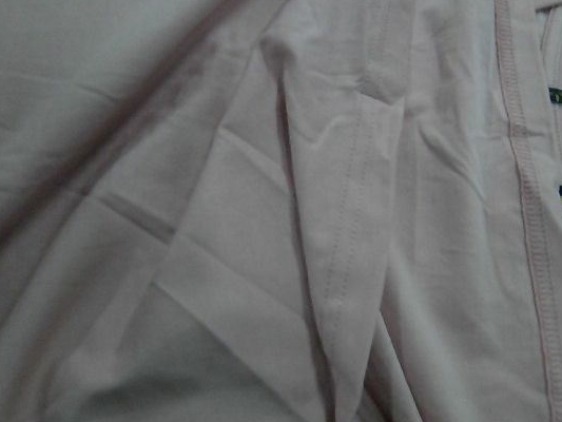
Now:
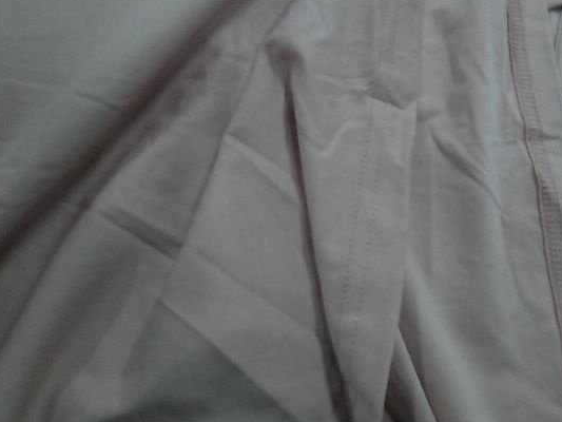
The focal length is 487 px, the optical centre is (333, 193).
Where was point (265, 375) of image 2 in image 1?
[252, 354]
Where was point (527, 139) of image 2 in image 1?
[511, 135]
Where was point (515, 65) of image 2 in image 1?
[501, 64]
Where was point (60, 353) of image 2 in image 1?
[59, 330]
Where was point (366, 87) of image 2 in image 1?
[356, 83]
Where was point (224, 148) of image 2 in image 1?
[217, 139]
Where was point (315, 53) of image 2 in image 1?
[307, 50]
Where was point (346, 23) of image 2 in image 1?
[337, 22]
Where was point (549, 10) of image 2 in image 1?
[537, 11]
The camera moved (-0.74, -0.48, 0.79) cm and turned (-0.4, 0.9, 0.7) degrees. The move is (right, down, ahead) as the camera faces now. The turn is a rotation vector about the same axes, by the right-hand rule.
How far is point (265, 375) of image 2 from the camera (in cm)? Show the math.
In image 1: (252, 354)
Lens distortion: small
With the camera's turn undone = (252, 354) rotated by (0.4, -0.9, -0.7) degrees = (246, 352)
Shift in y = 352 − 375 = -23 px
Pixels from centre = 352 − 193 = 159 px
Depth = (focal length × move down − pixels from centre × move ahead) / shift = (487 × (-0.48) − 159 × 0.79) / (-23) = (-233.76 − 125.61) / (-23) = -359.37 / (-23) = 15.6 cm
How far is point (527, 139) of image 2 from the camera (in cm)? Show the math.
In image 1: (511, 135)
Lens distortion: small
With the camera's turn undone = (511, 135) rotated by (0.4, -0.9, -0.7) degrees = (502, 130)
Shift in x = 502 − 527 = -25 px
Pixels from centre = 502 − 333 = 169 px
Depth = (focal length × move right − pixels from centre × move ahead) / shift = (487 × (-0.74) − 169 × 0.79) / (-25) = (-360.38 − 133.51) / (-25) = -493.89 / (-25) = 19.8 cm
